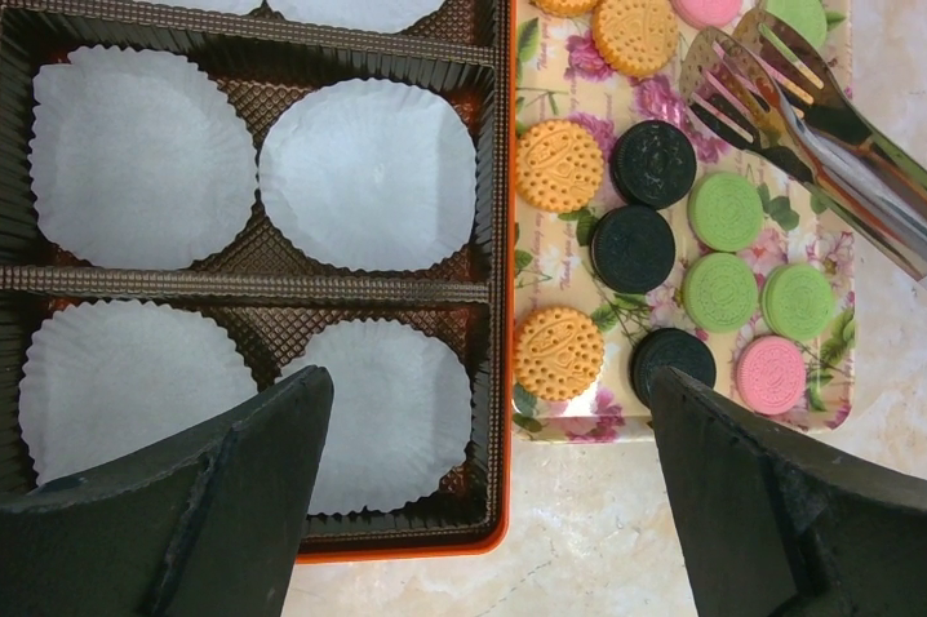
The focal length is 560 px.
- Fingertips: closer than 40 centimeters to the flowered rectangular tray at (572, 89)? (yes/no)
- yes
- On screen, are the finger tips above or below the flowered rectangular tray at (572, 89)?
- below
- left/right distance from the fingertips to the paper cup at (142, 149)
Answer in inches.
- 6.2 inches to the left
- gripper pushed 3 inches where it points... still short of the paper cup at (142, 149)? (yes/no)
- yes
